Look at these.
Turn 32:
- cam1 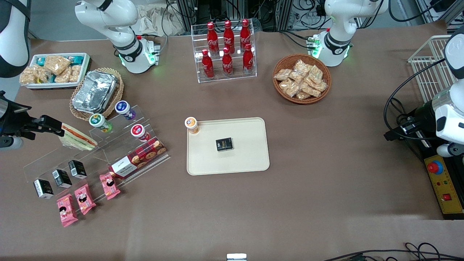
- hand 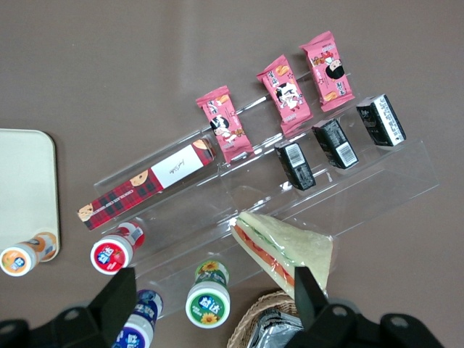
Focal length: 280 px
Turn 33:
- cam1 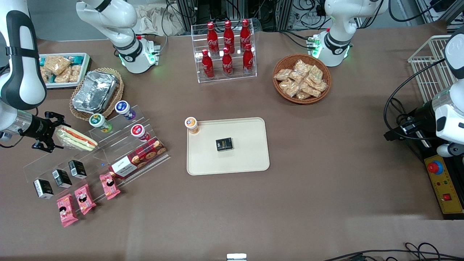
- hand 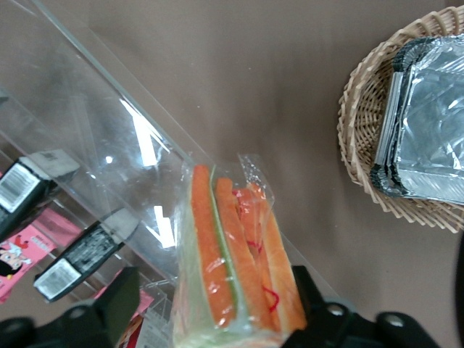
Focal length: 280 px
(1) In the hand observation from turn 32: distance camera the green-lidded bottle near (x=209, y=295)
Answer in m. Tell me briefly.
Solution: About 0.339 m.
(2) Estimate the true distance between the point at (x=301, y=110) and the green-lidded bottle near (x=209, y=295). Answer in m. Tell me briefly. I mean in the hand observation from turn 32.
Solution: Around 0.320 m.
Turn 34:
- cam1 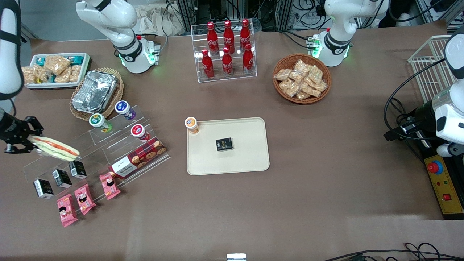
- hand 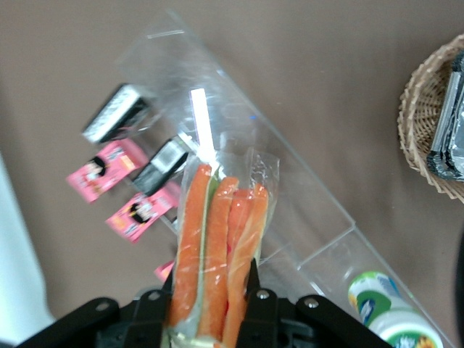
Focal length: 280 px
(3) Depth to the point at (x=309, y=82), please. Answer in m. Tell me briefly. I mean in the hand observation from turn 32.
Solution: Roughly 0.521 m from the viewpoint.
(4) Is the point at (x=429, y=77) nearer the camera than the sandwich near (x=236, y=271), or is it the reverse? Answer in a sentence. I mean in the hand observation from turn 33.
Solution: The nearer one is the sandwich near (x=236, y=271).
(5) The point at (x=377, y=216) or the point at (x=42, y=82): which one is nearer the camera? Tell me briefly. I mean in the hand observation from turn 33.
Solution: the point at (x=42, y=82)
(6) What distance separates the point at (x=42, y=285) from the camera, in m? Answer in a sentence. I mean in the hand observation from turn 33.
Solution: I'd say 0.212 m.
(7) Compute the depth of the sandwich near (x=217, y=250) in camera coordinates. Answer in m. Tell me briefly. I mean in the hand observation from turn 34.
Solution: Roughly 0.130 m.
